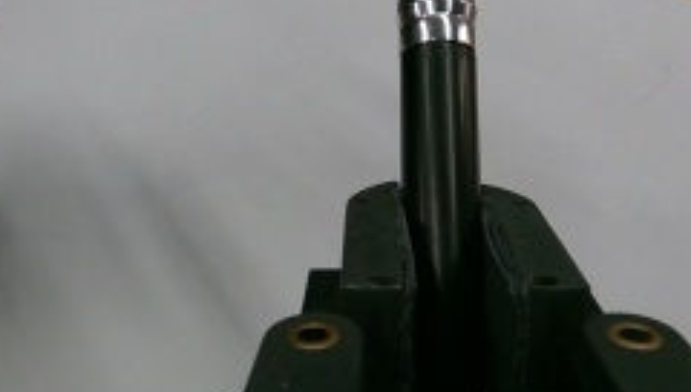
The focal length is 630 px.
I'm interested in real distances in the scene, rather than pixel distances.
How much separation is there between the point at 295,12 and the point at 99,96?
138mm

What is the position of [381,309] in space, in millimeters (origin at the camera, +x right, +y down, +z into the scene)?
(4, 12, 68)

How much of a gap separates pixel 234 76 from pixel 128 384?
0.630 ft

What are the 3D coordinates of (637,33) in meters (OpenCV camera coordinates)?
(0.187, -0.104, 0.388)

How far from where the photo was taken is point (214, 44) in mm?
380

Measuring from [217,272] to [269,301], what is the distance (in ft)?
0.086

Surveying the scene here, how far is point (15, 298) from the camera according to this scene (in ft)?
0.783

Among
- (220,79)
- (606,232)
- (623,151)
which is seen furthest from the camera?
(220,79)

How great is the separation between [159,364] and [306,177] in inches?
4.23

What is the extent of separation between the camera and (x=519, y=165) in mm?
292

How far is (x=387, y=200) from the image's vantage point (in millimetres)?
87

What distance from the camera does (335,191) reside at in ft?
0.919

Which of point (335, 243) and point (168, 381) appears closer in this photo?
point (168, 381)

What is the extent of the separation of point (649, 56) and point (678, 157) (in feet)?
0.324

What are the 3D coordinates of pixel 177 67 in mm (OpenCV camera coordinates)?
(-95, -73, 360)

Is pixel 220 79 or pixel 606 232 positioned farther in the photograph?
pixel 220 79

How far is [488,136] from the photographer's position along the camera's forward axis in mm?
308

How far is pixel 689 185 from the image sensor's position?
28.0 centimetres

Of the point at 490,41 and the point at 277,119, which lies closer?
the point at 277,119

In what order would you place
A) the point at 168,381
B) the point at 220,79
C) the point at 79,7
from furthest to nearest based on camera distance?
the point at 79,7 → the point at 220,79 → the point at 168,381

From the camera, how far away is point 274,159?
0.298 metres

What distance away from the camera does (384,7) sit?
41.7cm

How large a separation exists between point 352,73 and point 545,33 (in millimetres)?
132
